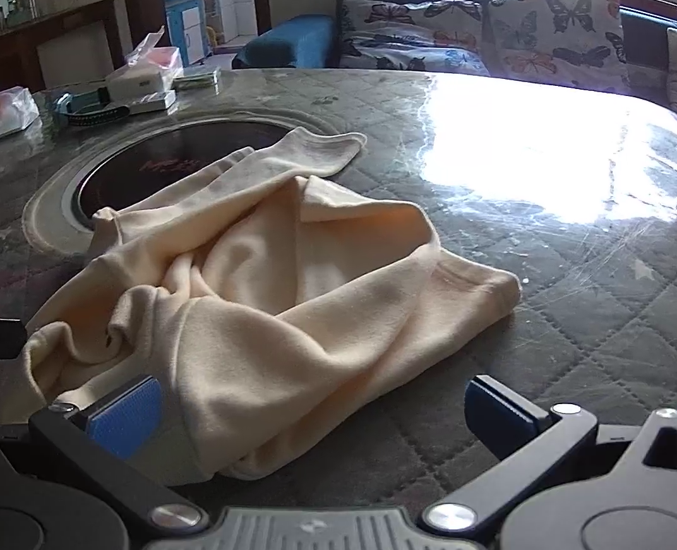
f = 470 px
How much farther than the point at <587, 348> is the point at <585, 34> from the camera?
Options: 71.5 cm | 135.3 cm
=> 135.3 cm
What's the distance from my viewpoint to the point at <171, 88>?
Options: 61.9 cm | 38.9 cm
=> 61.9 cm
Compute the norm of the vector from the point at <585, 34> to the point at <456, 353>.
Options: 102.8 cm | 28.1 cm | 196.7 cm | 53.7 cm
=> 196.7 cm
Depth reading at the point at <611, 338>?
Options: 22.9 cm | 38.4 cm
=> 22.9 cm
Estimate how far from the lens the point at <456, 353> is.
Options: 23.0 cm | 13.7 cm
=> 23.0 cm
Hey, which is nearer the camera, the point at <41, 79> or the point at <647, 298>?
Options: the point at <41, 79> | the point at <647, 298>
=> the point at <647, 298>
